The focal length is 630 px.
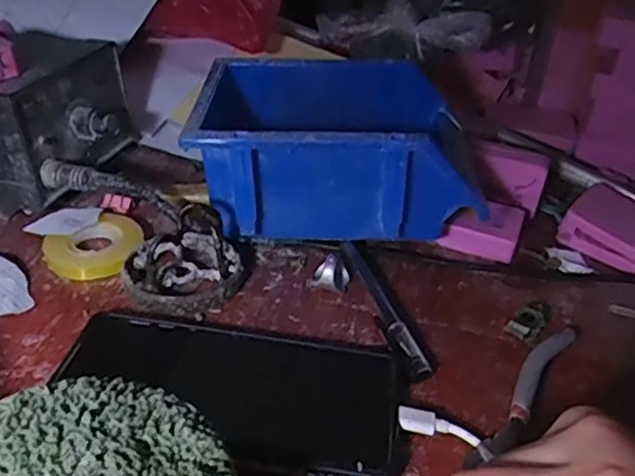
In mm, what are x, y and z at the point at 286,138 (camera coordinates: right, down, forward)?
(-17, -55, 343)

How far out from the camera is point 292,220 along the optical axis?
0.40m

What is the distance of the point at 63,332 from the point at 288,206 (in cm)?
14.8

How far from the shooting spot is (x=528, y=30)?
21.86 inches

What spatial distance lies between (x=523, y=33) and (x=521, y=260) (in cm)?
25.2

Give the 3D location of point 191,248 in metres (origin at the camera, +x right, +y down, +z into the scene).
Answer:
(-0.079, 0.006, 0.397)

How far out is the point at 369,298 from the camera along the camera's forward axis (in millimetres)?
368

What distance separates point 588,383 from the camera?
1.095ft

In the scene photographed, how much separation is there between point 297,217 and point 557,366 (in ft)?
0.57

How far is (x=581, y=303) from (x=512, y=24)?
28.6 cm

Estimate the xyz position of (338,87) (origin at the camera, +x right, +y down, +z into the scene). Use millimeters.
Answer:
(15, -108, 450)

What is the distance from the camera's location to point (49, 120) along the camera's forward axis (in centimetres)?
40.1

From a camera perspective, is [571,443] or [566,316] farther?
[566,316]

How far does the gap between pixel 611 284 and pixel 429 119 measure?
163 millimetres

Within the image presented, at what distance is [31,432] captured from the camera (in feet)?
0.69

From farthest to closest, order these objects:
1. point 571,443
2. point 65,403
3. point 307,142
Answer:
point 307,142 → point 65,403 → point 571,443

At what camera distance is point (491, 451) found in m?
0.28

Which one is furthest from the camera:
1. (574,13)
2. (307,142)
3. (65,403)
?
(574,13)

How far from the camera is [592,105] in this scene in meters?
0.50

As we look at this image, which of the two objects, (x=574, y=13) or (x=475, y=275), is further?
(x=574, y=13)

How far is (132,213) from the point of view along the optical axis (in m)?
0.43

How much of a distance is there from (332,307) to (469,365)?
84 millimetres

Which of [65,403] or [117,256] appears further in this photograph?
[117,256]
